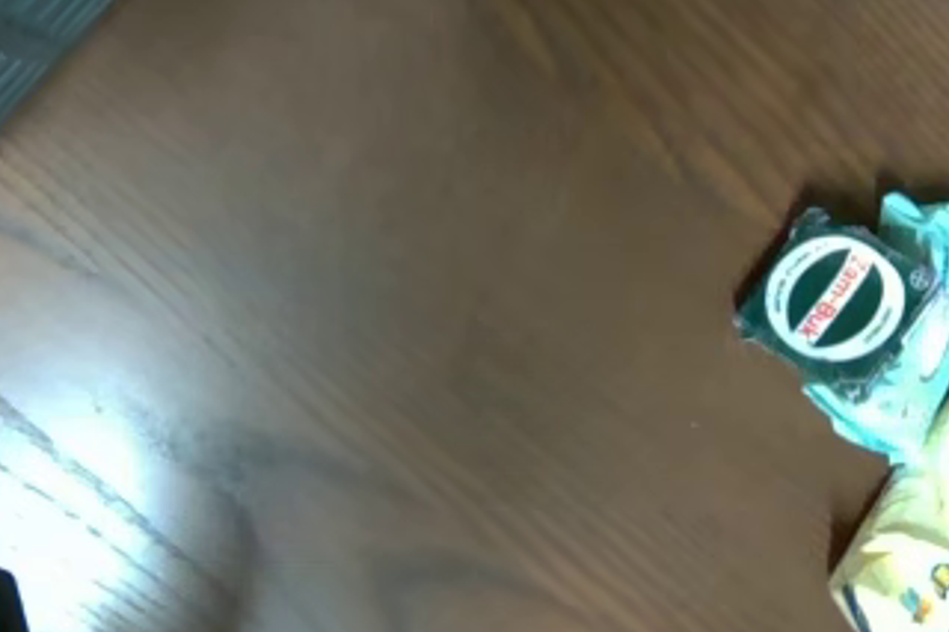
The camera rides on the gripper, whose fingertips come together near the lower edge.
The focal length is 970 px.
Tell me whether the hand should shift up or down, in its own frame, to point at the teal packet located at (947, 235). To aim directly at the teal packet located at (947, 235), the end effector must shift, in its own frame, down.
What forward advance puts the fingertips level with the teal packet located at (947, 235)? The along-axis distance from the fingertips to the teal packet located at (947, 235) works out to 12.5 inches.
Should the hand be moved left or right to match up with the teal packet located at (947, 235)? In the photo, the teal packet located at (947, 235) is found to the right of the gripper.
